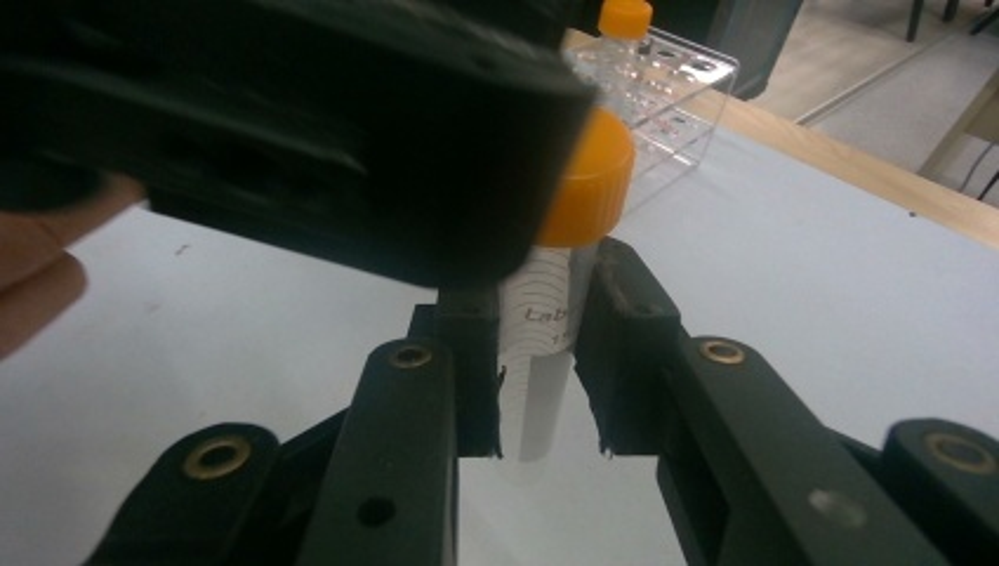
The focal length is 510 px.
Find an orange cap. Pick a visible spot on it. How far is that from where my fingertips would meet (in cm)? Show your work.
Where the fingertips would meet: pixel (539, 312), depth ≈ 11.2 cm
Orange cap: pixel (587, 206), depth ≈ 5.9 cm
Forward = object depth - fingertip depth = 5.9 - 11.2 = -5.3 cm
Right of the fingertips ≈ 0.1 cm
Down from the fingertips ≈ -1.5 cm
Straight-line distance = √(forward² + right² + down²) = √((-5.3)² + 0.1² + (-1.5)²) = 5.5 cm
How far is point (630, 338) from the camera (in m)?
0.07
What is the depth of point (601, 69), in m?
0.23
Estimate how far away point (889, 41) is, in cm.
252.7
